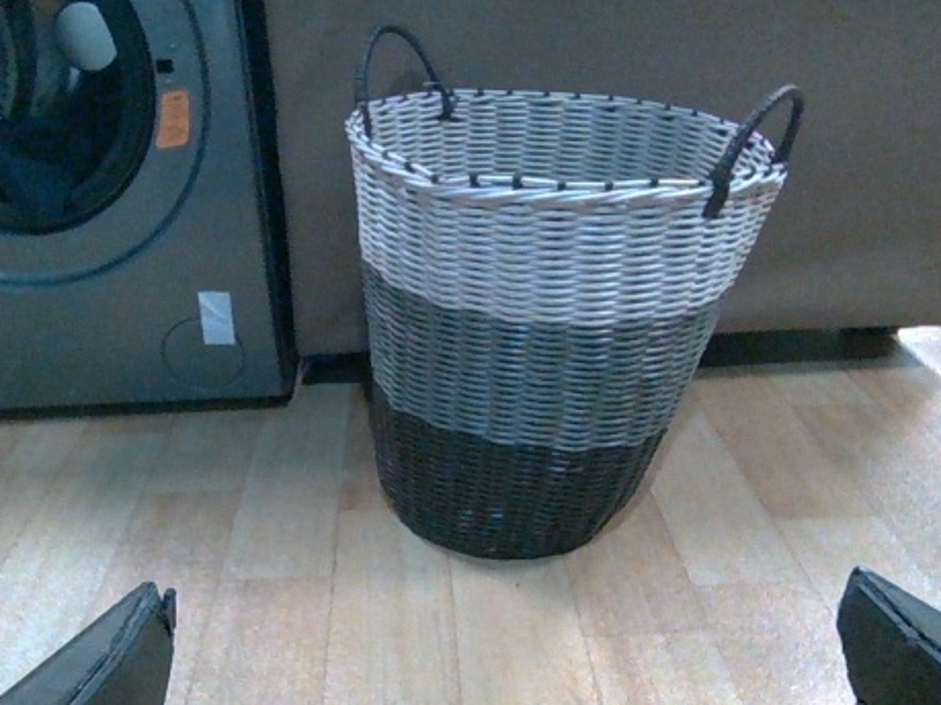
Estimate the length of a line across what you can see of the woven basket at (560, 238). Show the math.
Physical size ≈ 51.6 cm
Opposite edges: (509, 556), (578, 96)
Size in the image = √((578 - 509)² + (556 - 96)²) = 465 px
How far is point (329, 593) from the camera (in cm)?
83.7
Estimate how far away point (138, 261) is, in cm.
97.7
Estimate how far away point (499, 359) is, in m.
0.74
